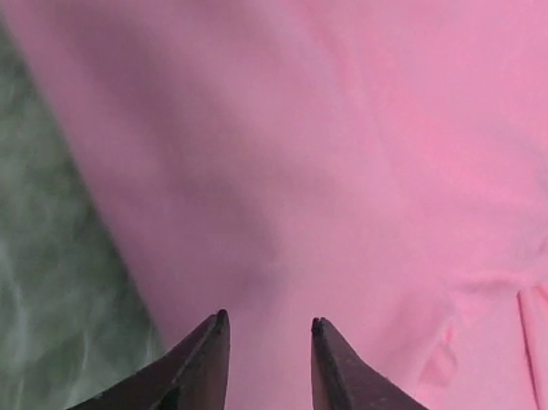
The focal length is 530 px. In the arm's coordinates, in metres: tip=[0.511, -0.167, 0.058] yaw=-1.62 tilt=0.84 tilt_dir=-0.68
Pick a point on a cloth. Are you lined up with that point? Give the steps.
Cloth: at (341, 131)
Where the gripper would land if lowered vertically: (213, 295)
Offset right in the image ≈ 0.047 m
Offset up in the image ≈ 0.054 m
Image right, in the arm's axes = (cos(yaw), sin(yaw)) = (cos(-1.62), sin(-1.62)) = (-0.049, -0.999)
Image up, in the arm's axes = (-sin(yaw), cos(yaw)) = (0.999, -0.049)
Move = offset right × image right + offset up × image up = 0.047 × (-0.049, -0.999) + 0.054 × (0.999, -0.049) = (0.052, -0.050) m
Goal = tip + move = (0.511, -0.167) + (0.052, -0.050) = (0.563, -0.217) m
Length of the move = √(0.052² + (-0.050)²) = 0.072 m
Lined up (within 0.02 m)? 0.072 ≥ 0.02, so no
